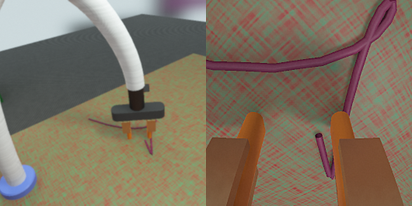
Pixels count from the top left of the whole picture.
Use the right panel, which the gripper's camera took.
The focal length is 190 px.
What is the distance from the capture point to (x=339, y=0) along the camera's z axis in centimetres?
9.4

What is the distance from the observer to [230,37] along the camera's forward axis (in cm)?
10.2

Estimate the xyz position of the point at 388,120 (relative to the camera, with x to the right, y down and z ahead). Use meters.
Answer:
(0.064, 0.014, 0.140)

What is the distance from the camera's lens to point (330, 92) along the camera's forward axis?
0.410 ft

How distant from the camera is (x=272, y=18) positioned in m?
0.098

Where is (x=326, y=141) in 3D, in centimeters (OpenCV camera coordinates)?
(1.4, 3.1, 14.8)

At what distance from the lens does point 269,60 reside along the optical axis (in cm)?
11.1

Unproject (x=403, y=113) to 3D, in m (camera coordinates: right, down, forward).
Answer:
(0.077, 0.008, 0.138)

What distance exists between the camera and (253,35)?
0.102 meters

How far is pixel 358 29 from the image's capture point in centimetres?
10.4

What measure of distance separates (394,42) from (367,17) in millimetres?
25

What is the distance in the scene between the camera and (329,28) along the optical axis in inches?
4.06

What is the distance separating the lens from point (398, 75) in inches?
4.74
